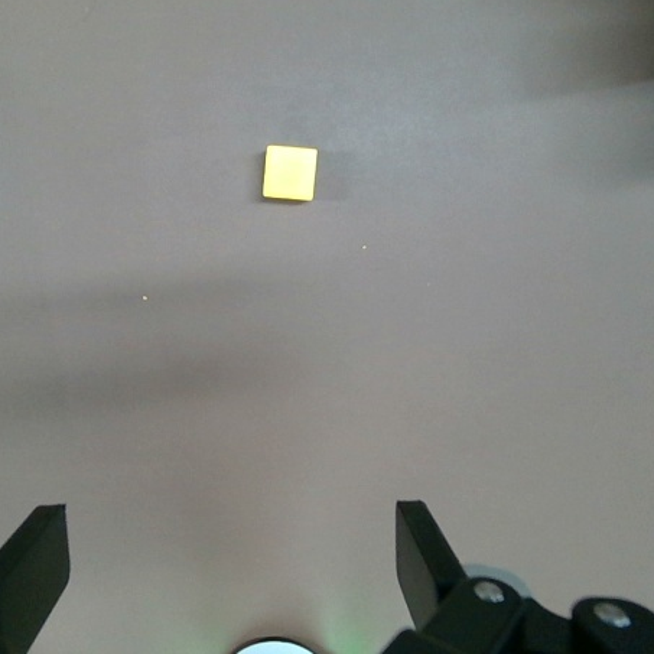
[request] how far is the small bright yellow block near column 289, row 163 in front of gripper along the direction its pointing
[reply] 16 inches
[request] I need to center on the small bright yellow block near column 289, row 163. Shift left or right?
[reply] right
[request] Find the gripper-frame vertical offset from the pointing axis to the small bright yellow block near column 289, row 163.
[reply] 6 inches up
